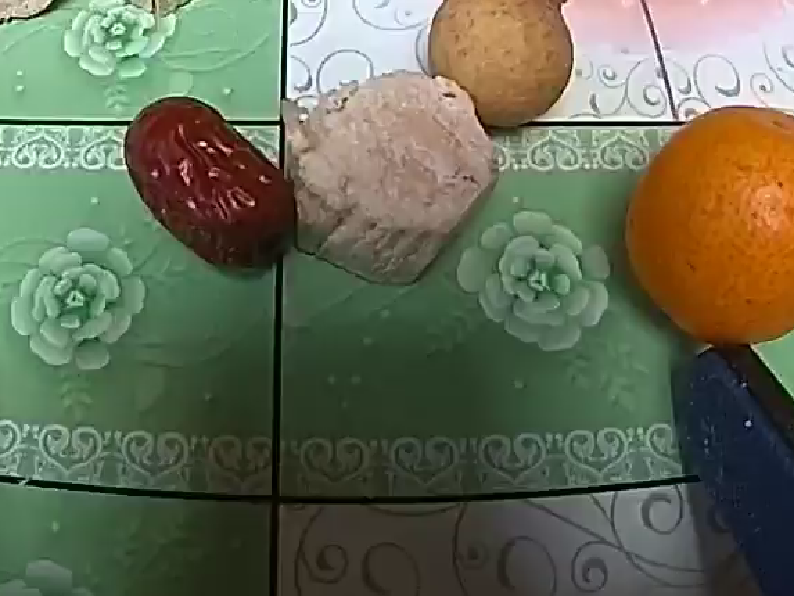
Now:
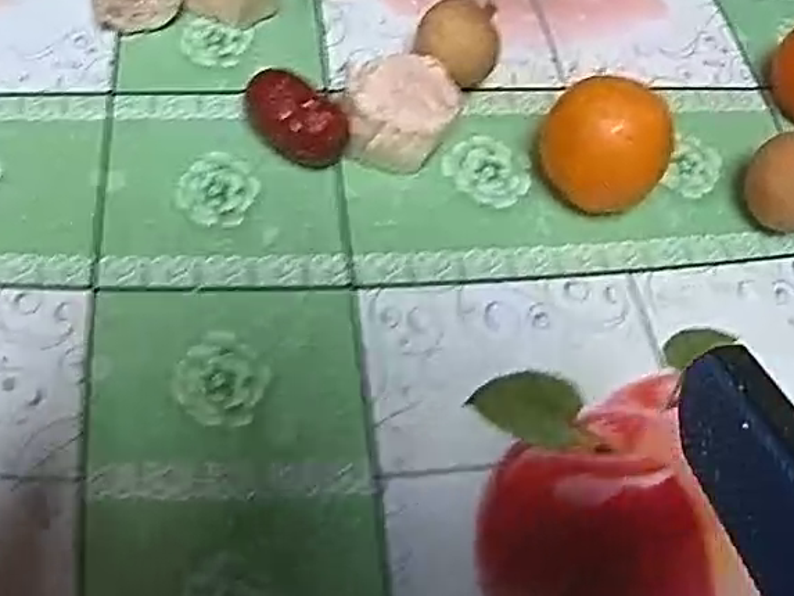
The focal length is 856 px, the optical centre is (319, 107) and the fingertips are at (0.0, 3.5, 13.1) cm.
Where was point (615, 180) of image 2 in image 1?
[760, 294]
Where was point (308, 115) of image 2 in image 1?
[213, 192]
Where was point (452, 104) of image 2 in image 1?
[478, 165]
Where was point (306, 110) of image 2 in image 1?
[212, 182]
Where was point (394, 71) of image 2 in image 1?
[374, 110]
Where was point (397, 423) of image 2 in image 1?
out of view
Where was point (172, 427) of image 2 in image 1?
out of view
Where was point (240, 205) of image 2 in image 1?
[109, 332]
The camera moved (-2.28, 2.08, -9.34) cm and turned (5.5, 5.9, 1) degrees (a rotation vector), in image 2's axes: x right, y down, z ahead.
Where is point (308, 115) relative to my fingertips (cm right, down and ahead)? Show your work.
Same point in image 1: (213, 192)
Lens distortion: small
Corrected for the turn = (213, 192) rotated by (-5.5, -5.9, -1) degrees = (122, 281)
Shift in x = 122 - 308 = -186 px
Pixels from centre = 122 - 319 = -197 px
Depth = (focal length * move right - pixels from centre * move ahead) / shift = (856 * (-2.28) - (-197) * (-9.34)) / (-186) = (-1951.68 - 1839.98) / (-186) = -3791.66 / (-186) = 20.4 cm
Right of the camera = (x - centre x) * depth / focal length = (308 - 319) * 20.4 / 856 = -0.3 cm
Down from the camera = (y - centre y) * depth / focal length = (115 - 107) * 20.4 / 856 = 0.2 cm
Offset = (right, down, depth) - fingertips = (-0.3, 0.2, 20.4) - (0.0, 3.5, 13.1) = (-0.3, -3.3, 7.3) cm
If I closed now, would that point be between the fingertips? no
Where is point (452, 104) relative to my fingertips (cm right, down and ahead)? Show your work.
Same point in image 1: (478, 165)
Lens distortion: small
Corrected for the turn = (478, 165) rotated by (-5.5, -5.9, -1) degrees = (391, 245)
Shift in y = 245 - 104 = 141 px
Pixels from centre = 245 - 107 = 138 px
Depth = (focal length * move down - pixels from centre * move ahead) / shift = (856 * 2.08 - 138 * (-9.34)) / 141 = (1780.48 - (-1288.92)) / 141 = 3069.4 / 141 = 21.8 cm
Right of the camera = (x - centre x) * depth / focal length = (452 - 319) * 21.8 / 856 = 3.4 cm
Down from the camera = (y - centre y) * depth / focal length = (104 - 107) * 21.8 / 856 = -0.1 cm
Offset = (right, down, depth) - fingertips = (3.4, -0.1, 21.8) - (0.0, 3.5, 13.1) = (3.4, -3.6, 8.7) cm
If I closed now, would that point be between the fingertips? no
